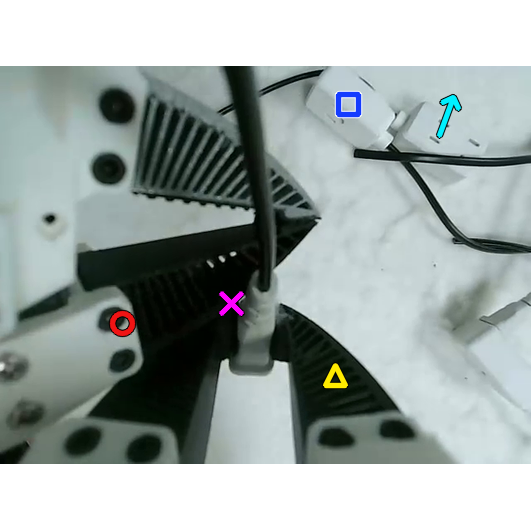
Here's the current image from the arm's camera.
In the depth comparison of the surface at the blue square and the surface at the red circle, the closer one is the surface at the red circle.
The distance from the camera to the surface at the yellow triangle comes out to 9.7 cm.
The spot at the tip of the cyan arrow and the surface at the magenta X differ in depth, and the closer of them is the surface at the magenta X.
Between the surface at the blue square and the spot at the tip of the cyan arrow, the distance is 8.9 cm.
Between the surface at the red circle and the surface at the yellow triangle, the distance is 5.4 cm.
